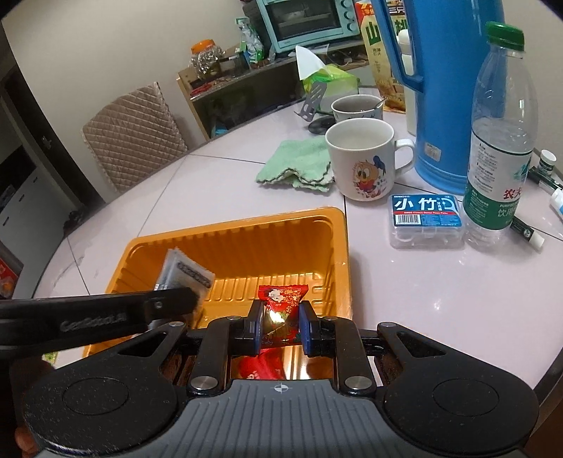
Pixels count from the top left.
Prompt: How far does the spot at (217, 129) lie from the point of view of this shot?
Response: About 107.8 cm from the camera.

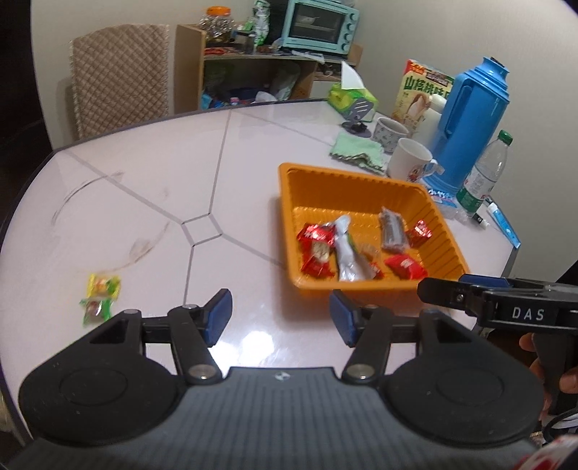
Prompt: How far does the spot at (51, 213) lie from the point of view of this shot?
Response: About 32.6 cm from the camera.

